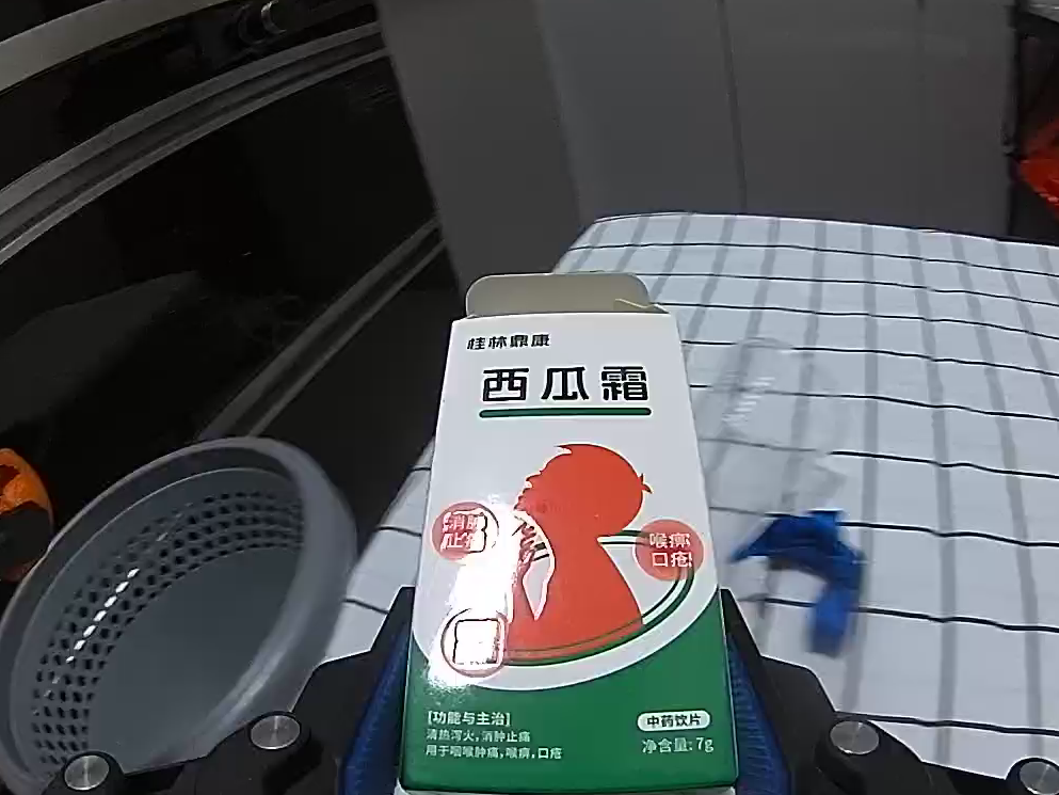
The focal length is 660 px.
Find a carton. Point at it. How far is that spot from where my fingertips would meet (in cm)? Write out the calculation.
Where the fingertips would meet: pixel (569, 638), depth ≈ 12.9 cm
Carton: pixel (568, 637), depth ≈ 9.8 cm
Ahead = object depth - fingertip depth = 9.8 - 12.9 = -3.1 cm
Right of the fingertips ≈ 0.0 cm
Down from the fingertips ≈ -0.9 cm
Straight-line distance = sqrt(ahead^2 + right^2 + down^2) = sqrt((-3.1)^2 + 0.0^2 + (-0.9)^2) = 3.2 cm
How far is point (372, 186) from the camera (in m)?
0.737
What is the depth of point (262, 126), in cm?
56.2
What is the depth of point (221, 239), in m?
0.544
